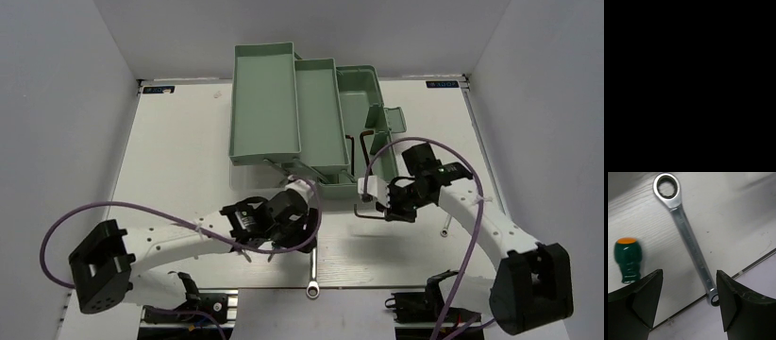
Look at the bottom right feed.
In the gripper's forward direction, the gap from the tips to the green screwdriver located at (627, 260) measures 2 cm.
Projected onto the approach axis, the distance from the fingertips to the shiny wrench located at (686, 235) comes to 8 cm.
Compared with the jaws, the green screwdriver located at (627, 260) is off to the left.
